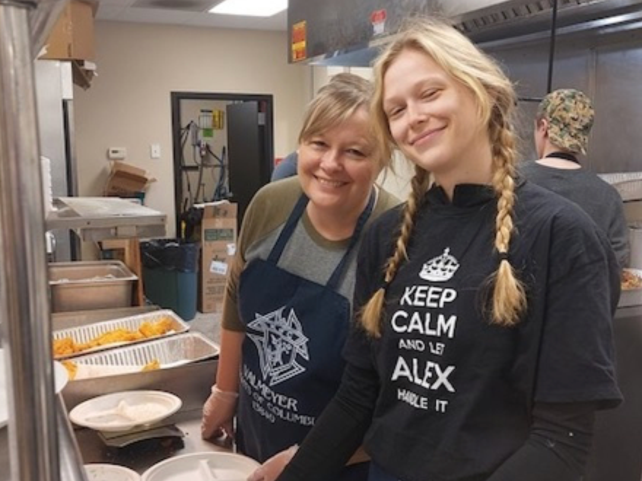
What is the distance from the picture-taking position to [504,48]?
3.65 metres

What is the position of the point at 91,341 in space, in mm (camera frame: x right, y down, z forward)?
(-727, 321, 2230)

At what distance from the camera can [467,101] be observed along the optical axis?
1177mm

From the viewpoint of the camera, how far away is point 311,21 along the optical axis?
145 inches

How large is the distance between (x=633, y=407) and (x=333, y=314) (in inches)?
72.1

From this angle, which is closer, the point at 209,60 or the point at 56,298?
the point at 56,298

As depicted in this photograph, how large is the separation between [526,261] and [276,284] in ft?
2.17

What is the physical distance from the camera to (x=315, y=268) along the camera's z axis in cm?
160

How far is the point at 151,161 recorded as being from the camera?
675cm

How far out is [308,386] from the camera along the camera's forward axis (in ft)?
5.02

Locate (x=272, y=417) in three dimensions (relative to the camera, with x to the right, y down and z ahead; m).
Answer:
(-0.11, 0.40, 1.58)

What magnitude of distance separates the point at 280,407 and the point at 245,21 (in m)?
5.54

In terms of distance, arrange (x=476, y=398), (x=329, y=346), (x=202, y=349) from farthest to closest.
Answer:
(x=202, y=349)
(x=329, y=346)
(x=476, y=398)

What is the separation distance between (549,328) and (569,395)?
0.33 feet

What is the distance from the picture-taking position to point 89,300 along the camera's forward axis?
2.87 meters

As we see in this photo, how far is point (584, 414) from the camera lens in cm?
107

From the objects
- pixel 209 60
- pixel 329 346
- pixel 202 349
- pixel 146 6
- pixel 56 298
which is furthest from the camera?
pixel 209 60

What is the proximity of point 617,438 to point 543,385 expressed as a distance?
6.57ft

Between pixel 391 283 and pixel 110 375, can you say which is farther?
pixel 110 375

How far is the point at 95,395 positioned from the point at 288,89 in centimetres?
583

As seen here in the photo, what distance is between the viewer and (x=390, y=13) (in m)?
2.99

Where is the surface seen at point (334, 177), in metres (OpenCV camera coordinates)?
(0.03, -0.14, 1.54)

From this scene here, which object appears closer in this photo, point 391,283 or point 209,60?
point 391,283
